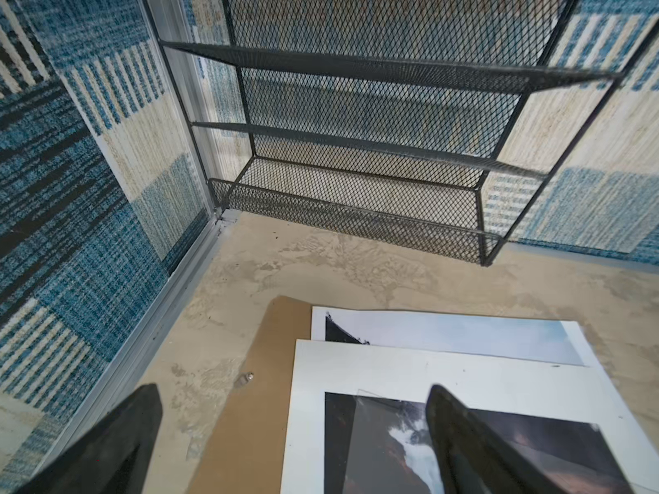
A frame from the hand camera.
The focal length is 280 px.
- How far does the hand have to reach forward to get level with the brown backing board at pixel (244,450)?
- 8.4 centimeters more.
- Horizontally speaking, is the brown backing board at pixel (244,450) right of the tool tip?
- no
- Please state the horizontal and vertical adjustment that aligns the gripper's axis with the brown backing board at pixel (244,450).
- The gripper should go 4.0 centimeters left and 18.6 centimeters down.
